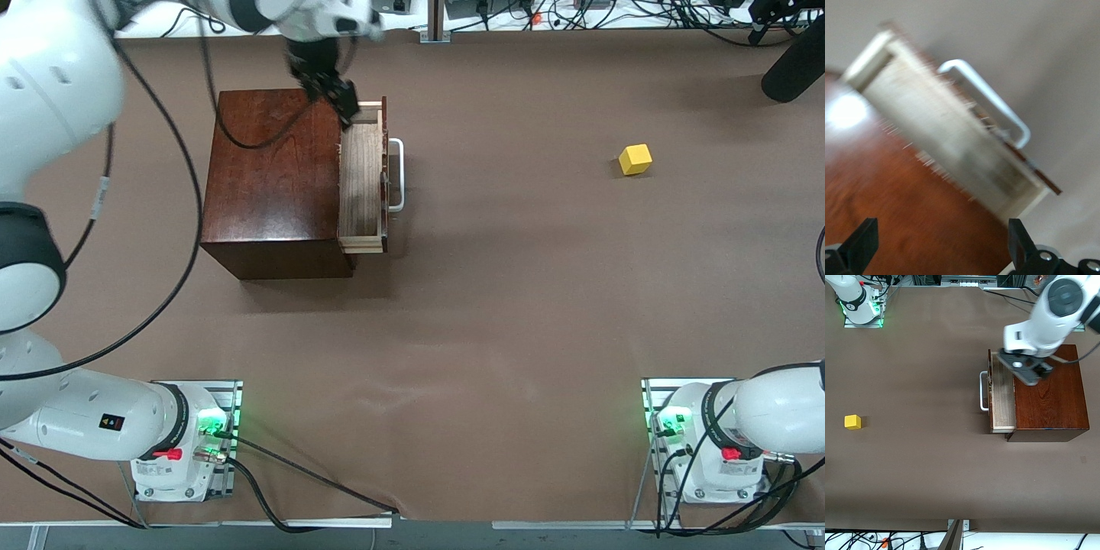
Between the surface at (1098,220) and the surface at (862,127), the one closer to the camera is the surface at (862,127).
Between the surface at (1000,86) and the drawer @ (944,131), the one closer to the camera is the drawer @ (944,131).
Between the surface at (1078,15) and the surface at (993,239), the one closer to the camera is the surface at (993,239).
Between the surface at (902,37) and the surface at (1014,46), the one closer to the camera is the surface at (902,37).
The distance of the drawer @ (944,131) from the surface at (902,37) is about 0.14 m.
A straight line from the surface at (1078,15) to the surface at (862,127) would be 0.48 m long.
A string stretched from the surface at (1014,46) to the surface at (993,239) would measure 0.37 m.
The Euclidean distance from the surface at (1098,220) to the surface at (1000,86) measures 0.43 m.
